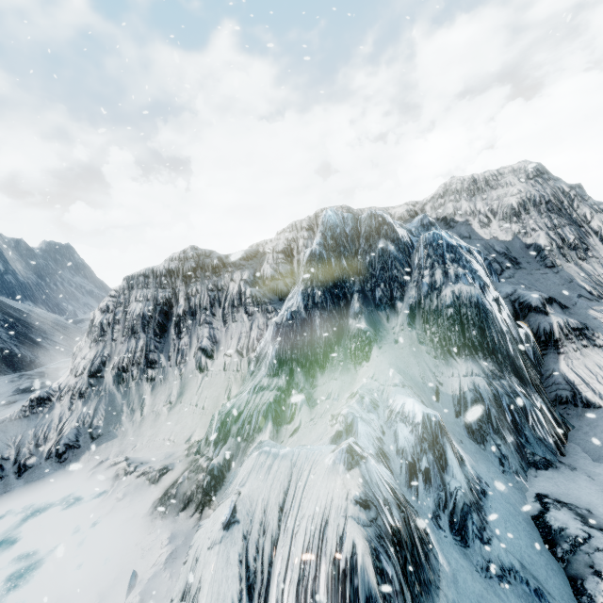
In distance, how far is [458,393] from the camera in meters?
5.20

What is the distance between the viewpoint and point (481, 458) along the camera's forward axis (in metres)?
4.25

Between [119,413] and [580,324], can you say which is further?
[119,413]

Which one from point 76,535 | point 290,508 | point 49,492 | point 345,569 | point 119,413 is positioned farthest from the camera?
point 119,413

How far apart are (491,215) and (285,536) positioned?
10.7 metres

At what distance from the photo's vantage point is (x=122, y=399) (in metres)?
8.88

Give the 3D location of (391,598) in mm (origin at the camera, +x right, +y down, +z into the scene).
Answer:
(730, 2413, 2447)

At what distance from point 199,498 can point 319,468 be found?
112 inches

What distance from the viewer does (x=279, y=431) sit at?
18.7 feet

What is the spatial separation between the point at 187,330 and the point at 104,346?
9.04 ft

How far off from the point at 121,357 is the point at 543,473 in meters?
10.6

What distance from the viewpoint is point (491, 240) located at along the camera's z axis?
938cm

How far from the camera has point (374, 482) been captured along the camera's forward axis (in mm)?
3127

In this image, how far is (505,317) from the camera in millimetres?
6531

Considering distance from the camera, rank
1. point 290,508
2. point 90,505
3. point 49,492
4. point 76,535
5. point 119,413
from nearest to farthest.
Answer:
point 290,508 → point 76,535 → point 90,505 → point 49,492 → point 119,413

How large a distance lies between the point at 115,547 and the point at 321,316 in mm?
5618

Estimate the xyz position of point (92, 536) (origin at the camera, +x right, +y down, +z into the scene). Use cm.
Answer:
(-356, 401, 514)

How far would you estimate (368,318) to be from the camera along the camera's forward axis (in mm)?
7156

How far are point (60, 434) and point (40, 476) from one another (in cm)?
103

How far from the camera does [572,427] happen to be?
16.3 feet

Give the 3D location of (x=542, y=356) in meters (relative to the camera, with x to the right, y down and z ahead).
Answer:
(4.84, 1.11, 6.06)

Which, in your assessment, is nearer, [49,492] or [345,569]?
[345,569]

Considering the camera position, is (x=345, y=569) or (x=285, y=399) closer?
(x=345, y=569)
